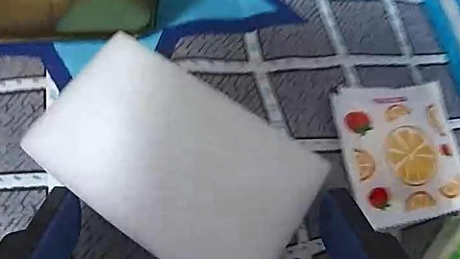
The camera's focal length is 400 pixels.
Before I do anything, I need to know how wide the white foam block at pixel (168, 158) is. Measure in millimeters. about 48 mm
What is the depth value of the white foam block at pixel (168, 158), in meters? about 0.107 m
